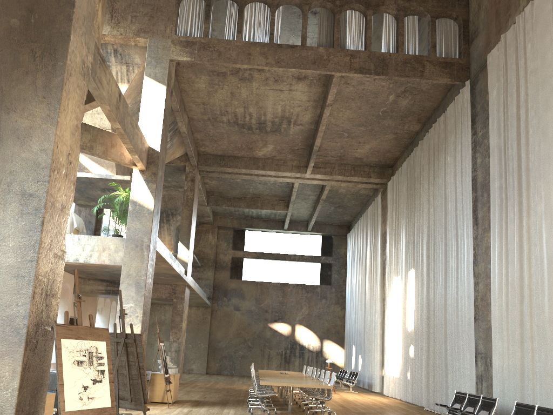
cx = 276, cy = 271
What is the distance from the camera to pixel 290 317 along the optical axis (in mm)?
28185

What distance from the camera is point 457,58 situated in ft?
41.9

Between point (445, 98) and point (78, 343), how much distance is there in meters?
13.4

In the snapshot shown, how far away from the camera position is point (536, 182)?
8.93m

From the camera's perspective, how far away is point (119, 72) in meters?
13.1

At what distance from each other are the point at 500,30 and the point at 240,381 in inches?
673

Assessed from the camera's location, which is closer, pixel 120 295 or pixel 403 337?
pixel 120 295

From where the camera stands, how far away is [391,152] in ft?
60.7

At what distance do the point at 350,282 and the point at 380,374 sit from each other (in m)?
7.76

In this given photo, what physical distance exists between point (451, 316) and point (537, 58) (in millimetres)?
6226

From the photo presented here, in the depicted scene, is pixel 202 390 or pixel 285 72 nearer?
pixel 285 72

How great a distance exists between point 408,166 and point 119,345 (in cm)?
1353

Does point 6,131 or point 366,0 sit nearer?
point 6,131

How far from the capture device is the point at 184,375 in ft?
82.3

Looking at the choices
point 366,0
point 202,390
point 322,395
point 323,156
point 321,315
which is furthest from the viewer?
point 321,315

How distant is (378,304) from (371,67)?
10283 mm

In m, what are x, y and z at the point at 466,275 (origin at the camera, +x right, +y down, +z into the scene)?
(4.69, 0.10, 11.69)

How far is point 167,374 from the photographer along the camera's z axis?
37.5 feet

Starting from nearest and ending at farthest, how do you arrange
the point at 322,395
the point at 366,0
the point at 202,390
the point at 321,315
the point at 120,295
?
the point at 120,295, the point at 322,395, the point at 366,0, the point at 202,390, the point at 321,315

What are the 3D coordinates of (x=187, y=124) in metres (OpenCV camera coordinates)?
(-3.13, -5.20, 16.71)

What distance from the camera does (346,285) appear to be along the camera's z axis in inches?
1100

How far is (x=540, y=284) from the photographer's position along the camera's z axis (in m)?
8.60

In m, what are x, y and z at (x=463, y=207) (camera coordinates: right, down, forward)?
(4.82, -1.65, 12.22)
